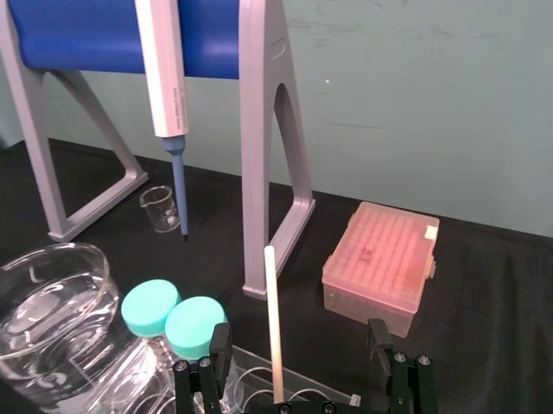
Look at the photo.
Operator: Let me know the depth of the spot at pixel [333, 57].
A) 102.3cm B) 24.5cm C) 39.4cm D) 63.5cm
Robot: D
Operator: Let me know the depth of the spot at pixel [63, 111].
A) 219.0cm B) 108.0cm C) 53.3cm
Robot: B
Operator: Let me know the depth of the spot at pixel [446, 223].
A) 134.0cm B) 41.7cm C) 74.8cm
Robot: B
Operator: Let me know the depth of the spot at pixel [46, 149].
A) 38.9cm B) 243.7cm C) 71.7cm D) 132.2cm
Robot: A
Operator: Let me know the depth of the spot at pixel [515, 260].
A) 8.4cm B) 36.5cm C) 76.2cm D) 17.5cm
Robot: B
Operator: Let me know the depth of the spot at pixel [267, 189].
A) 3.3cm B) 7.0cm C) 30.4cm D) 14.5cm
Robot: C
